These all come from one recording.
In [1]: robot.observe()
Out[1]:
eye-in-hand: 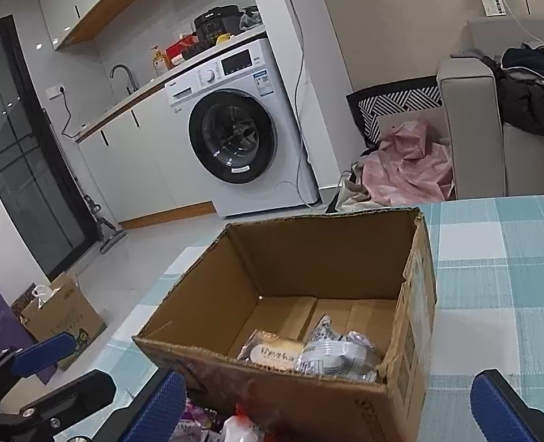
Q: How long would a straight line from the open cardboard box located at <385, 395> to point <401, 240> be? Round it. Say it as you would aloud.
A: Seventeen centimetres
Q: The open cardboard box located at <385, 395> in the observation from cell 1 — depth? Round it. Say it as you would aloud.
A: Fourteen centimetres
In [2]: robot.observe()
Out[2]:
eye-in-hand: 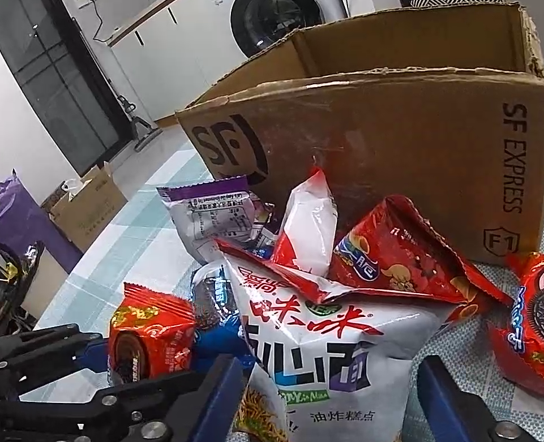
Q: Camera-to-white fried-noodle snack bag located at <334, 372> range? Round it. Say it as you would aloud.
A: Nine centimetres
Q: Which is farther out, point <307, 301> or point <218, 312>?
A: Point <218, 312>
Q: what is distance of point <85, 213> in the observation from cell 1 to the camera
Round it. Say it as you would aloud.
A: Two hundred sixty-nine centimetres
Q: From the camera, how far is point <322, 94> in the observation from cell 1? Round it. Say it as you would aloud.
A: One hundred sixty-four centimetres
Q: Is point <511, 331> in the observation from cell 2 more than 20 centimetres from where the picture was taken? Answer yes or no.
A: No
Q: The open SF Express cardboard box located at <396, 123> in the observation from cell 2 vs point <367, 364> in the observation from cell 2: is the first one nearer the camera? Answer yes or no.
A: No
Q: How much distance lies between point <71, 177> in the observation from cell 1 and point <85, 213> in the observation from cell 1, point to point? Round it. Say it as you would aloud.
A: Thirty-three centimetres
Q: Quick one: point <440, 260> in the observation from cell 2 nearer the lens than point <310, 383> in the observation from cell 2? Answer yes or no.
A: No
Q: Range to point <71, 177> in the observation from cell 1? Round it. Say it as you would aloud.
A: Two hundred fifty-eight centimetres
